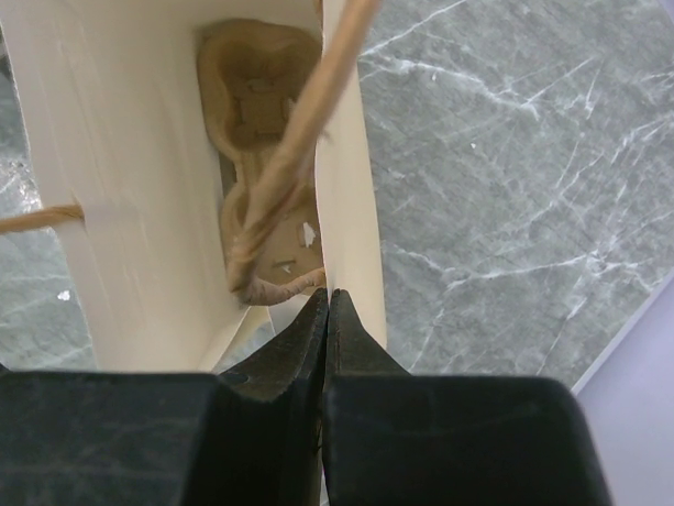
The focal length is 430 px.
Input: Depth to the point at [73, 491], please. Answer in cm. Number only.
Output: 3.0
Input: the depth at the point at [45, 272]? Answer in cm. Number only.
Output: 36.0
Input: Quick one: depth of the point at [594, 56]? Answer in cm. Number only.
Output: 44.4
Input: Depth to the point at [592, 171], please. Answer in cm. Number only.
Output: 45.1
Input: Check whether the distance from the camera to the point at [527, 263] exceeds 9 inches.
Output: yes
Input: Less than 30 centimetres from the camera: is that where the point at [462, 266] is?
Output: no
